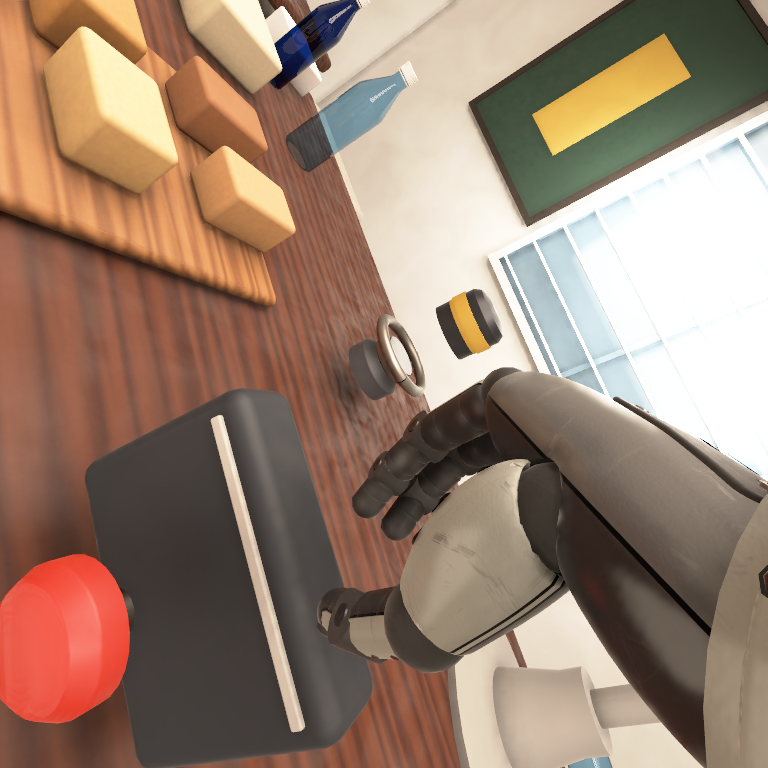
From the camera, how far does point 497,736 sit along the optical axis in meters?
0.52

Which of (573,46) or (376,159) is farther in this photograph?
(376,159)

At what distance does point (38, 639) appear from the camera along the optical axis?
114mm

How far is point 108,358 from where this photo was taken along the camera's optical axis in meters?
0.28

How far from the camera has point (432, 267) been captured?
110.06 inches

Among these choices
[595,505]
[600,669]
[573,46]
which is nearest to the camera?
[595,505]

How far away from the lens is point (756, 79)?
85.22 inches

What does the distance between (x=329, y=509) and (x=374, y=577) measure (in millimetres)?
93

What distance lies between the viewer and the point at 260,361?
1.419ft

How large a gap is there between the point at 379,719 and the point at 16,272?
0.43 m

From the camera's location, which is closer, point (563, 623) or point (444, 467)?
point (444, 467)

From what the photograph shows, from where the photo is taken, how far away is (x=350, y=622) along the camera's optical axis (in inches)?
4.23

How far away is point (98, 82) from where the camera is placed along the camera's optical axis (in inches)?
11.01

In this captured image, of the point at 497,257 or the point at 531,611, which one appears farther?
the point at 497,257

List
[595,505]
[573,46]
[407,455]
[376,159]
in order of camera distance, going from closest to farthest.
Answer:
[595,505], [407,455], [573,46], [376,159]

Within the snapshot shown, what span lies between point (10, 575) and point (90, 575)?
113mm

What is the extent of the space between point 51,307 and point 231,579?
21.4 cm

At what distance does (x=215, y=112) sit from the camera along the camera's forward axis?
42.6cm

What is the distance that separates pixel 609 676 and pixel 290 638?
2802 millimetres

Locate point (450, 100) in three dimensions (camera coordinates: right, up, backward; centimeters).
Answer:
(43.2, 184.1, -282.9)

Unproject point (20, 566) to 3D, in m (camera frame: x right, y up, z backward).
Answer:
(-0.167, -0.084, -0.201)

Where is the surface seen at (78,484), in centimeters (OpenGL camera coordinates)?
(-16.6, -5.5, -23.7)

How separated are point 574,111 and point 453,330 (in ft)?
8.89
